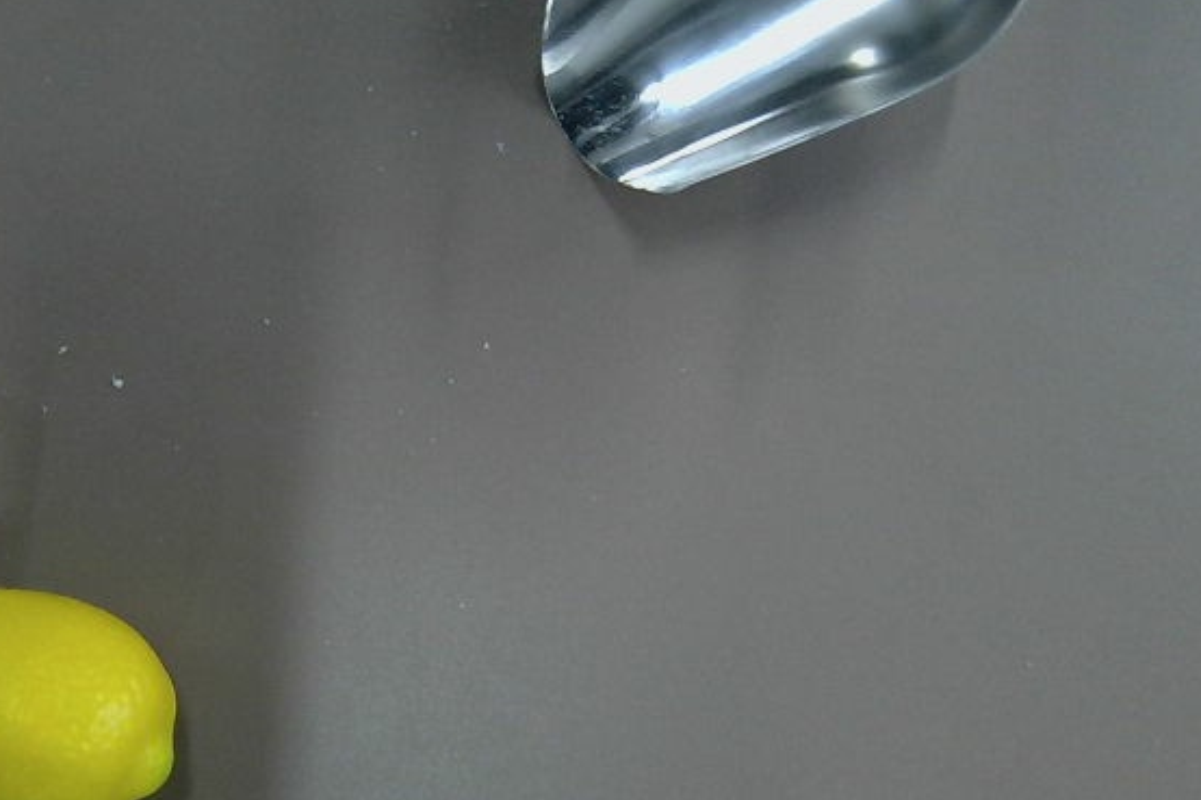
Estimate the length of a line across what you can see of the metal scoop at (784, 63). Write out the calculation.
Real size ≈ 12.1 cm
Endpoints: (543, 63), (963, 63)
Apparent size = 963 - 543 = 420 px
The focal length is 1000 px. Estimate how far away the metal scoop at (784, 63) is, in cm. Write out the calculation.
Depth = focal length * real size / apparent size = 1000 * 12.1 / 420 = 28.8 cm
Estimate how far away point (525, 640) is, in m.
0.336
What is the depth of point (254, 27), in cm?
31.0
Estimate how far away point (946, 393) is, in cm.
33.2
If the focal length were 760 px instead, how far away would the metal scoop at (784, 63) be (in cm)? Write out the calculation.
Depth = focal length * real size / apparent size = 760 * 12.1 / 420 = 21.9 cm
